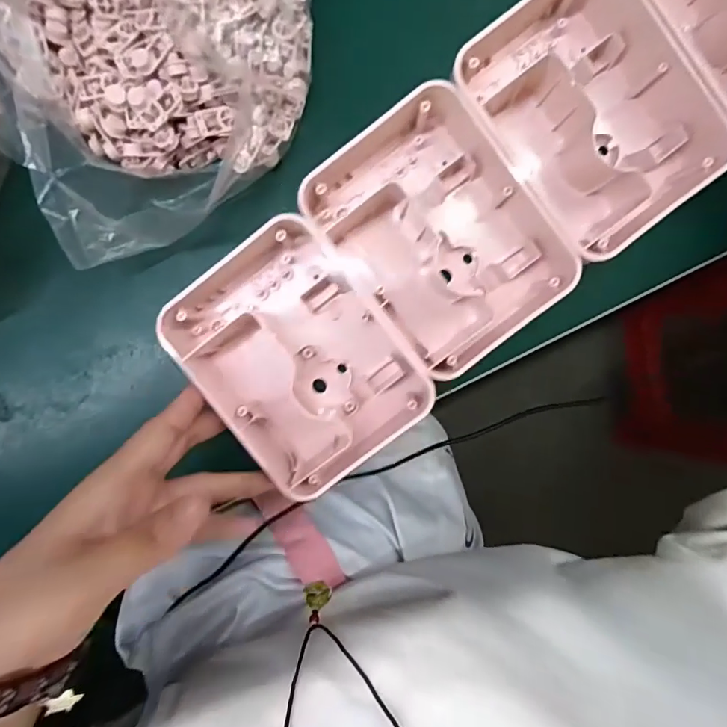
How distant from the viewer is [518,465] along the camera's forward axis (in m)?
0.859

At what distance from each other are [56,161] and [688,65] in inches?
12.28

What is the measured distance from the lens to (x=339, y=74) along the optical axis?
1.168 ft

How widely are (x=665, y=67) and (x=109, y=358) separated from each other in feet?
1.132

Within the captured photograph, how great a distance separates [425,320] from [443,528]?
218 millimetres

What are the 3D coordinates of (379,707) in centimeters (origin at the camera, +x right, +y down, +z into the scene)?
(0.7, 15.4, 21.4)

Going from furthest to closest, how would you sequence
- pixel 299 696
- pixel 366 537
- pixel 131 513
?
1. pixel 366 537
2. pixel 299 696
3. pixel 131 513

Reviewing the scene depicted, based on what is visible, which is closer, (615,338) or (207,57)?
(207,57)

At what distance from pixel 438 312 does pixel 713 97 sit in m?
0.170

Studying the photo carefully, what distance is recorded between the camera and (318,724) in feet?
0.702

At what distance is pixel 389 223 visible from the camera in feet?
0.920

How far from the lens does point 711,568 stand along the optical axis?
25.6cm

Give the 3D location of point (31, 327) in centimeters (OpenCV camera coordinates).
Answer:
(-19.8, -2.1, 28.7)

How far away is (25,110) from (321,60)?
0.655ft

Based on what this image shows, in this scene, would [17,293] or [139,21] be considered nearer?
[139,21]

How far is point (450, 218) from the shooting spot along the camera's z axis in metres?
0.281

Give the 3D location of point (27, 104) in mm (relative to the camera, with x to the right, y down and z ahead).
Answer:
(-166, -128, 238)

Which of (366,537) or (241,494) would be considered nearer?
(241,494)

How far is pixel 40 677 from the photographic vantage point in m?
0.193

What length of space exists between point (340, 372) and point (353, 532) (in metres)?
0.171

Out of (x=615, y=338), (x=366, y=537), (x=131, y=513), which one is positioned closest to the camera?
(x=131, y=513)

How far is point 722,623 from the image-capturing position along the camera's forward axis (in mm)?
225

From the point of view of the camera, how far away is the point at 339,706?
0.719 ft
